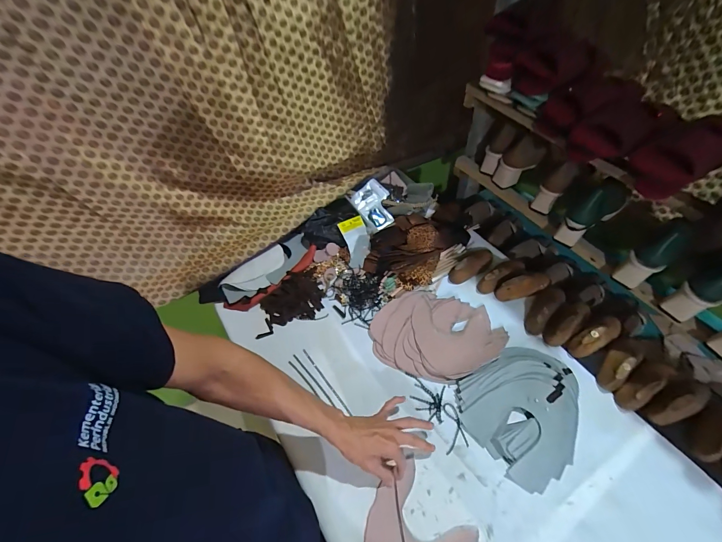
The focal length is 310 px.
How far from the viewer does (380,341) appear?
701 millimetres

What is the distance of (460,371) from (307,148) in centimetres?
65.4

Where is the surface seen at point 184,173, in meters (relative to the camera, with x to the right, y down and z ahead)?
(-0.404, -0.224, 0.712)

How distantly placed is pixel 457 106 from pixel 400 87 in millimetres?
246

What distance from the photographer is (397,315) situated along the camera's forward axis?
727 mm

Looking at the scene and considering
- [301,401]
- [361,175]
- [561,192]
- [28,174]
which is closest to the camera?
[301,401]

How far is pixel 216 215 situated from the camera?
0.821 meters

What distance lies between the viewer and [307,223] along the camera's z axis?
0.852 m

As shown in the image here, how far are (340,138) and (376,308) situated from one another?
475mm

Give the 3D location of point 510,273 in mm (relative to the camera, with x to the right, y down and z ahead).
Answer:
(354, 6, 735)

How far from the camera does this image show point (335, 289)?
0.790 m

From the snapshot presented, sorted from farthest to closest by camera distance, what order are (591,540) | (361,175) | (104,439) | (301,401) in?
(361,175)
(591,540)
(301,401)
(104,439)

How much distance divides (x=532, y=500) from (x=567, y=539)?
0.210 ft

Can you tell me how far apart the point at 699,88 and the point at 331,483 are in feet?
3.585

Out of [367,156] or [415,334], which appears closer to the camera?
[415,334]

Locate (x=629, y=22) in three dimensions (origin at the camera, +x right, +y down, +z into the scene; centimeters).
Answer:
(60.4, -55.8, 69.9)

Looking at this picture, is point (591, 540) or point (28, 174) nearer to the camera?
point (591, 540)

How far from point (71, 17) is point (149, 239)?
0.439 meters

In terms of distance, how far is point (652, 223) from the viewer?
0.851 m

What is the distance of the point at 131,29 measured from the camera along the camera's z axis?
50.3cm

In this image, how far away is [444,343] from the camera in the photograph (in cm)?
68.3

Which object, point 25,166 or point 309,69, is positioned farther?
point 309,69

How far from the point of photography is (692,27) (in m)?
0.623
